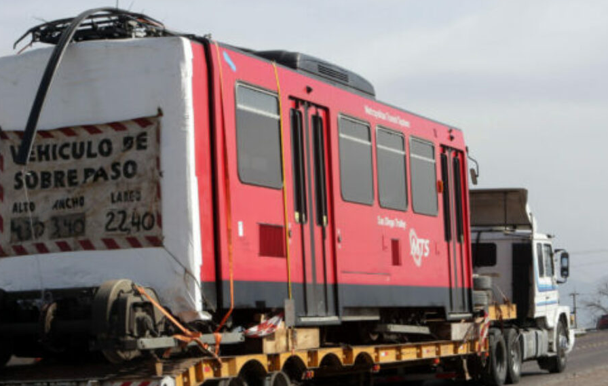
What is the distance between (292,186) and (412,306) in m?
4.22

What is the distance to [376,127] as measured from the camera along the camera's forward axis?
51.8 ft

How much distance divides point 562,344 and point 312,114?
1250 centimetres

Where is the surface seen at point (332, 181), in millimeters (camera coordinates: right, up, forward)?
(345, 138, 14250)

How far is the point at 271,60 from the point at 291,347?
3499 mm

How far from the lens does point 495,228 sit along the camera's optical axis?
2379 cm

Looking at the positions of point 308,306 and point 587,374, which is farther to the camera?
point 587,374

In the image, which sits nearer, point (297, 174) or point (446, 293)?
point (297, 174)

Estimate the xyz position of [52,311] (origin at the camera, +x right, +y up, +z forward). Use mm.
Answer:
(-2398, -1126, 11358)

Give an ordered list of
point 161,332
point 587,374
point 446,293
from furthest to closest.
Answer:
point 587,374, point 446,293, point 161,332

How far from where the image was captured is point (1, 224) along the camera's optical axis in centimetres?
1215

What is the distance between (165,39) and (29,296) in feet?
9.38

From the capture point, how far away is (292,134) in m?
13.5

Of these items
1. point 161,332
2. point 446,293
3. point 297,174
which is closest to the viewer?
point 161,332

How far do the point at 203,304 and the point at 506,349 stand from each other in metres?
11.0

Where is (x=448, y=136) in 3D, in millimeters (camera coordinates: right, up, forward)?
(2264, 884, 18682)

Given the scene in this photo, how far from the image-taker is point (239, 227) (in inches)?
474

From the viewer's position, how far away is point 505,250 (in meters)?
23.1

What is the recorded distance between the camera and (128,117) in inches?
463

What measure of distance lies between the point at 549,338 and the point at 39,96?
15336 mm

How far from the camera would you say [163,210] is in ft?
37.6

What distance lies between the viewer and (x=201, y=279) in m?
11.4

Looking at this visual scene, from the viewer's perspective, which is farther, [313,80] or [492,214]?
[492,214]
